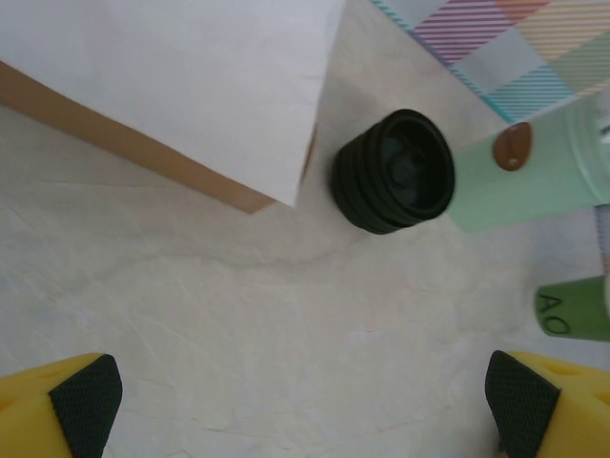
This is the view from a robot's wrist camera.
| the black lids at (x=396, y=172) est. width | 104 mm |
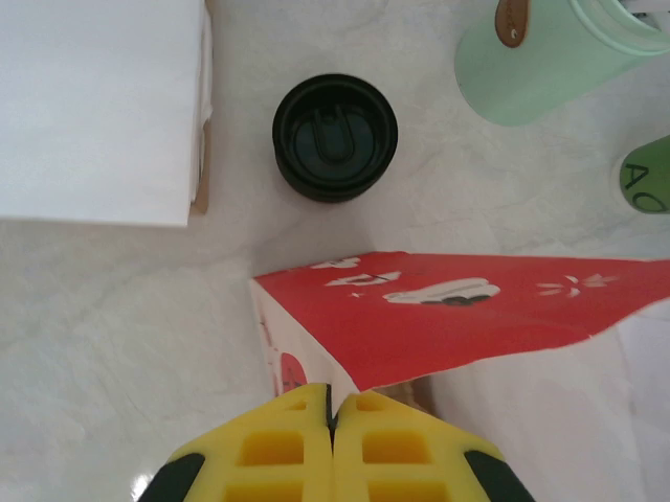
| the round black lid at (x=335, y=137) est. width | 89 mm |
